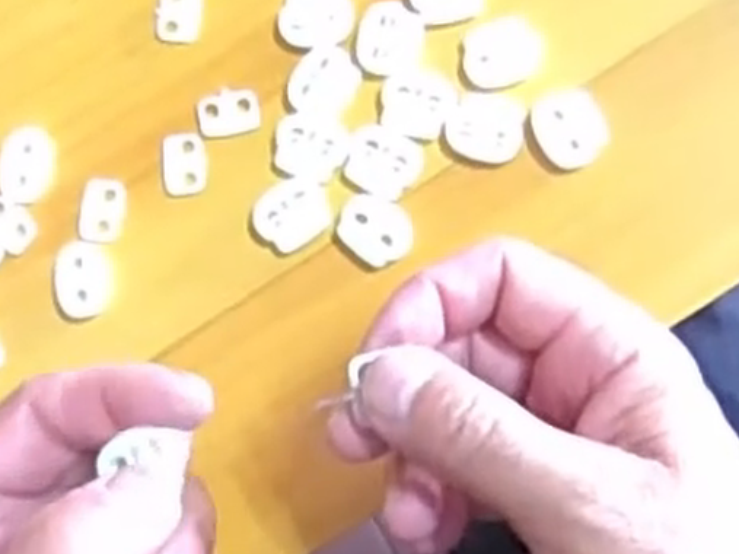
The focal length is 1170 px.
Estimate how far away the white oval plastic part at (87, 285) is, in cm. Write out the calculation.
Endpoints: (83, 241), (83, 321)
Real size ≈ 2.5 cm
Apparent size = 321 − 241 = 80 px
Depth = focal length × real size ÷ apparent size = 1170 × 2.5 ÷ 80 = 36.6 cm
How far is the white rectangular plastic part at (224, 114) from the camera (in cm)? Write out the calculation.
Endpoints: (196, 114), (261, 114)
Real size ≈ 2.0 cm
Apparent size = 261 − 196 = 65 px
Depth = focal length × real size ÷ apparent size = 1170 × 2.0 ÷ 65 = 36.0 cm
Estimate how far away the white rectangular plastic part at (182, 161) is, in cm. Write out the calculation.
Endpoints: (184, 133), (184, 197)
Real size ≈ 2.0 cm
Apparent size = 197 − 133 = 64 px
Depth = focal length × real size ÷ apparent size = 1170 × 2.0 ÷ 64 = 36.6 cm
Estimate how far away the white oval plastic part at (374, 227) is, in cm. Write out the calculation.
Endpoints: (334, 232), (413, 232)
Real size ≈ 2.4 cm
Apparent size = 413 − 334 = 79 px
Depth = focal length × real size ÷ apparent size = 1170 × 2.4 ÷ 79 = 35.5 cm
